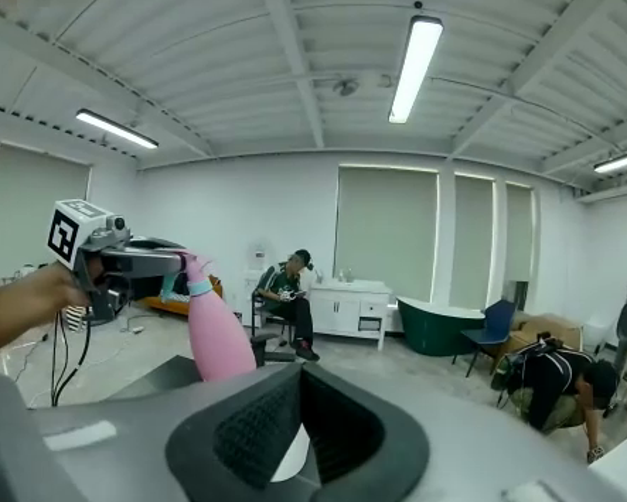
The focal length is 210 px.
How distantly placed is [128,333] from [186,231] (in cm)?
208.9

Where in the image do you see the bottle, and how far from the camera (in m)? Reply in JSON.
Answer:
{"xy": [217, 334], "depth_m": 0.263}

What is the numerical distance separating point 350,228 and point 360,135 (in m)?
1.45

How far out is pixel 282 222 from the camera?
3461 millimetres

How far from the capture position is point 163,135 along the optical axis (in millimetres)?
2827

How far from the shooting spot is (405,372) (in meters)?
2.13

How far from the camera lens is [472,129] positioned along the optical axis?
84.92 inches

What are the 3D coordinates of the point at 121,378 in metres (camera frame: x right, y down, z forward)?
(-1.809, 1.208, 1.388)

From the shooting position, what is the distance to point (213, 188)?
3.60 metres

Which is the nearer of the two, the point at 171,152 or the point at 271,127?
the point at 271,127

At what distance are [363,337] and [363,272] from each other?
3.338 ft

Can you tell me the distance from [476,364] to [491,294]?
4.595 ft

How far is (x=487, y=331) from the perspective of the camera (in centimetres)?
224.5

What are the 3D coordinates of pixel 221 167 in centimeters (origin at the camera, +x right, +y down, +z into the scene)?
(-166.8, -154.0, 357.1)

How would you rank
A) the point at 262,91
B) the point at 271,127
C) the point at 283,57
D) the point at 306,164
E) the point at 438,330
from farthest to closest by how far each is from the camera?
the point at 306,164 → the point at 271,127 → the point at 438,330 → the point at 262,91 → the point at 283,57

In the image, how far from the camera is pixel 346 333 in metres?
2.79

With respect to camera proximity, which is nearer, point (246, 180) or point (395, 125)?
point (395, 125)

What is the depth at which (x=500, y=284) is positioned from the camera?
2.94 metres
